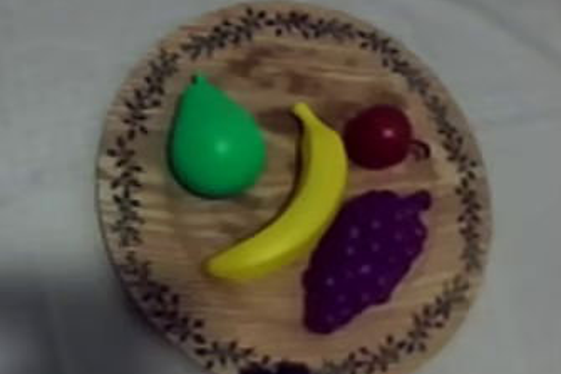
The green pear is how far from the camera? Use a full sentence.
The distance between the lens and the green pear is 0.413m.
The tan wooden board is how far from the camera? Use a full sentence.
The distance between the lens and the tan wooden board is 0.424m.
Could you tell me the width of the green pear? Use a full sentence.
The real-world width of the green pear is close to 0.070m.
